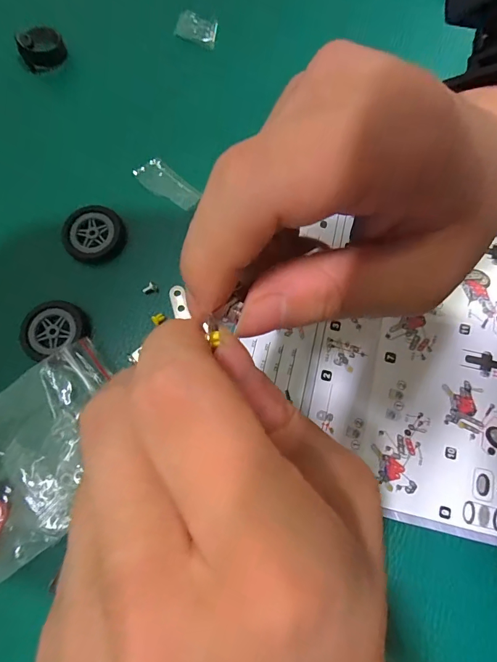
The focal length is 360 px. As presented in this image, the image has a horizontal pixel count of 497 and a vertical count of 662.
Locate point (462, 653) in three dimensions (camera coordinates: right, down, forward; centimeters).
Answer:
(10.6, 15.9, 18.0)

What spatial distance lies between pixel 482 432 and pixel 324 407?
89 mm

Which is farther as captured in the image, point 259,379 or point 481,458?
point 481,458

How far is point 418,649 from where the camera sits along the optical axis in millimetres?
178

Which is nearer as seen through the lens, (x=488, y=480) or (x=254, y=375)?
(x=254, y=375)

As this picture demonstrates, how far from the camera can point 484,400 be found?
0.206m

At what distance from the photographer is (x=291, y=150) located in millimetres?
80

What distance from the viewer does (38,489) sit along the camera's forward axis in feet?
0.596

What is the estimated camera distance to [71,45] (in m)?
0.443

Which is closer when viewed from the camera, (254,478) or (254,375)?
(254,478)

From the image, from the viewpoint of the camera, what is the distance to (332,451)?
0.109m

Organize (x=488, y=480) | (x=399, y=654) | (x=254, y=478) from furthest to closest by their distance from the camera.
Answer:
(x=488, y=480) > (x=399, y=654) > (x=254, y=478)

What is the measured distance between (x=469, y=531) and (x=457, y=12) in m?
0.233

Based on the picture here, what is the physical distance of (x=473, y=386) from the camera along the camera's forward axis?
0.208 meters

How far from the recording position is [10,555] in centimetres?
18.0

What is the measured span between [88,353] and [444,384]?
20.2 centimetres

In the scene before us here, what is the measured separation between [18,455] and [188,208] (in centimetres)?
17.1

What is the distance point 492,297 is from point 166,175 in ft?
0.717

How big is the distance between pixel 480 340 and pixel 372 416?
7.9 centimetres

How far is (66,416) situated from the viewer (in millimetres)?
188

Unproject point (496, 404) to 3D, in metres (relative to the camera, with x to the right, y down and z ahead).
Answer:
(0.140, 0.041, 0.205)

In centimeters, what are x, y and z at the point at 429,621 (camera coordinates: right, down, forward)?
(9.3, 14.9, 18.6)

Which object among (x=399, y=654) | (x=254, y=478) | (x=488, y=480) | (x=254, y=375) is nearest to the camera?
(x=254, y=478)
